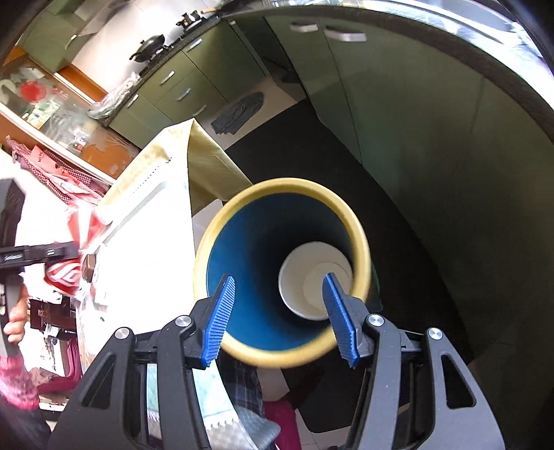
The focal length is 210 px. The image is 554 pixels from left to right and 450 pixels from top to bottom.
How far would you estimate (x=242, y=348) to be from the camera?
0.712 ft

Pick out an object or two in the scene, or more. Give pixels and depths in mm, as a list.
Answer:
- white paper cup (312, 270): 354 mm
- dark floor mat (398, 277): 664 mm

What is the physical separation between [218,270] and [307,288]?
0.151m

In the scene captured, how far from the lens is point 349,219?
0.212m

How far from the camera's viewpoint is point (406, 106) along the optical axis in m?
0.318

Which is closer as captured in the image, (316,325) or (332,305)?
(332,305)

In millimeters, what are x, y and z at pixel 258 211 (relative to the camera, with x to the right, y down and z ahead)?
(-25, -24, 311)

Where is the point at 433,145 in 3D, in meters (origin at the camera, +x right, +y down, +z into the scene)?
(0.313, -0.165, 0.312)

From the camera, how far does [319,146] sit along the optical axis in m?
1.038

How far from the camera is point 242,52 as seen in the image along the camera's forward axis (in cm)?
123.9

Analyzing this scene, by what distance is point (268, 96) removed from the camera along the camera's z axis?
4.885 feet

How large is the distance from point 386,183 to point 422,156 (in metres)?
0.363

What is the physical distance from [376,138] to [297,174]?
0.514 metres

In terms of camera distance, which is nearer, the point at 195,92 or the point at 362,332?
the point at 362,332

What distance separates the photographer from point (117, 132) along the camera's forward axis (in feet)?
4.458

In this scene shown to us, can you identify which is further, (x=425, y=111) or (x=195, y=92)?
(x=195, y=92)

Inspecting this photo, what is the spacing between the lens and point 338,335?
83mm

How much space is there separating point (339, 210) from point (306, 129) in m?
1.073
